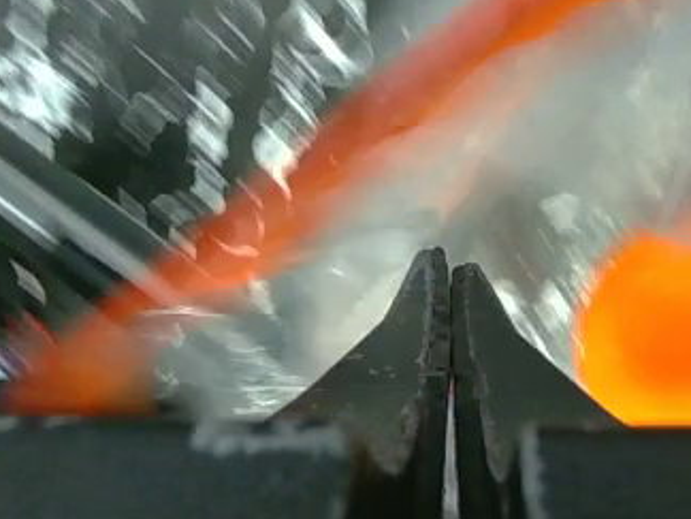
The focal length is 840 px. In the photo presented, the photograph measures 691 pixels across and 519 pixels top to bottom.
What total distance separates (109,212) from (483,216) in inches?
7.73

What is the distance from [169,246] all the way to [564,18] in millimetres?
218

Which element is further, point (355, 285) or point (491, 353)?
point (355, 285)

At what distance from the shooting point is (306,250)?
350mm

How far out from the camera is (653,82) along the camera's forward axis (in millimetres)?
244

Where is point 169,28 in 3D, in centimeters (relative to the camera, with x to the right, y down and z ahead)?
(-7.1, -9.4, 34.2)

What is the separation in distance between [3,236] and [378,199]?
0.229m

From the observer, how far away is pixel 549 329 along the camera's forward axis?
29.8cm

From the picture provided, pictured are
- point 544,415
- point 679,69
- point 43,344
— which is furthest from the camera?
point 43,344

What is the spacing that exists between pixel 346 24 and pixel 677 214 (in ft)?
0.435

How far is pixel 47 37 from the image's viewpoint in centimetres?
38.4

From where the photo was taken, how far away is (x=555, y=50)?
10.16 inches

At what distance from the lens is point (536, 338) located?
302 mm

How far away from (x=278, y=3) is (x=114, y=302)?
19.1 cm

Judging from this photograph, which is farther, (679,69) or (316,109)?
(316,109)

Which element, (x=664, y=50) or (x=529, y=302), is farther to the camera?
(x=529, y=302)

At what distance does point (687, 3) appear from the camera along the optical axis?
0.750 ft

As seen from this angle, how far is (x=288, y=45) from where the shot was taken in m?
0.313

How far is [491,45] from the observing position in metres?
0.269

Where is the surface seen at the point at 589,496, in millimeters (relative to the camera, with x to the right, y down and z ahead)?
(9, 9, 32)

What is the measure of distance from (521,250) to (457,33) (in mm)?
79

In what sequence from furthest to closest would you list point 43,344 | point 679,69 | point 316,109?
point 43,344 > point 316,109 > point 679,69

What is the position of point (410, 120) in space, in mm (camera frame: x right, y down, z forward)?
(24, -50, 299)
